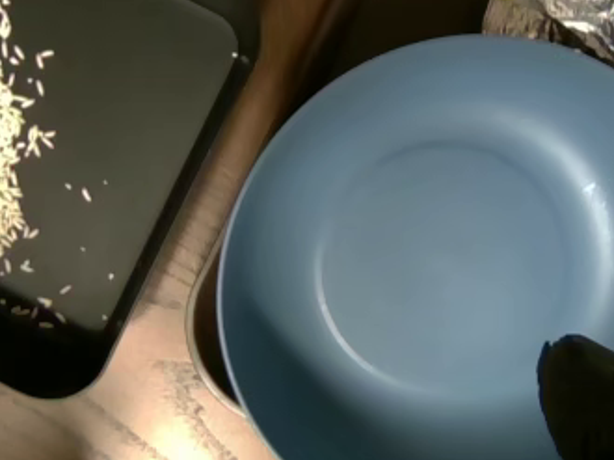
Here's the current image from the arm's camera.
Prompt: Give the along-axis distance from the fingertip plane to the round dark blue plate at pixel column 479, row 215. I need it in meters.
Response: Roughly 0.167 m

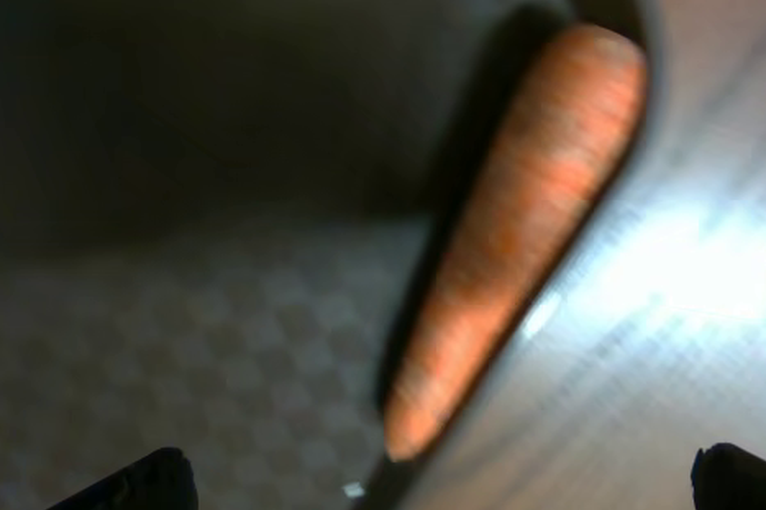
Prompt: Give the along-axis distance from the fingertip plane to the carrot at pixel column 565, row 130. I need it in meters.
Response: Roughly 0.060 m

